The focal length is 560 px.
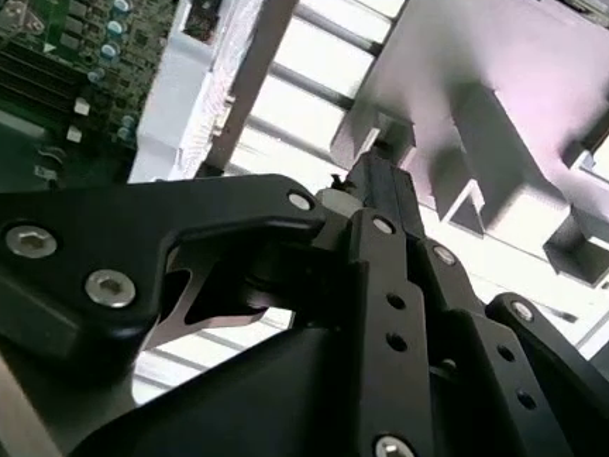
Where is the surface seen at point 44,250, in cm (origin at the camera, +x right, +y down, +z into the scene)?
(-3.4, 0.3, 7.6)

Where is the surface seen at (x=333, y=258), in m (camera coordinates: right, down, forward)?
(0.006, 0.006, 0.111)

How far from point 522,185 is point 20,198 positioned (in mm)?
199

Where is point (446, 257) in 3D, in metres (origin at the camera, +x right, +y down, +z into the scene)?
(0.032, 0.006, 0.124)

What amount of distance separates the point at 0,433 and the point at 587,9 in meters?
0.33

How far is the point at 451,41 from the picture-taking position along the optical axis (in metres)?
0.33

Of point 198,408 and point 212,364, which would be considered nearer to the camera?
point 198,408

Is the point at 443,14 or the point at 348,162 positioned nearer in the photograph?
the point at 443,14

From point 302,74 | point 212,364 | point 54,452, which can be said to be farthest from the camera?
point 212,364

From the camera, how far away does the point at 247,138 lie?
15.16 inches

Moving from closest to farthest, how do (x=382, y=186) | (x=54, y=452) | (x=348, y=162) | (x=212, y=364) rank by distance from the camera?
(x=54, y=452), (x=382, y=186), (x=348, y=162), (x=212, y=364)

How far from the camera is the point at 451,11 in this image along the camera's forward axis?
325 millimetres

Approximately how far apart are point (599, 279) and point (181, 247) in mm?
360

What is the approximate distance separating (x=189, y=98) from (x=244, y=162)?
20.3 centimetres

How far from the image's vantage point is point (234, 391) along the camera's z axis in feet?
0.24

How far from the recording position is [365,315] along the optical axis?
0.281 ft

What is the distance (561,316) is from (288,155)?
0.854 feet

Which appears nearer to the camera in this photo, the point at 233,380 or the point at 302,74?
the point at 233,380

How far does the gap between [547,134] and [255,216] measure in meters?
0.31

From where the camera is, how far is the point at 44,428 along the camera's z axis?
67 mm

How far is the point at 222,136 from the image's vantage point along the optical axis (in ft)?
1.19

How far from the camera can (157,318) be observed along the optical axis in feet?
0.25

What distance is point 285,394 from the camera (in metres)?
0.07
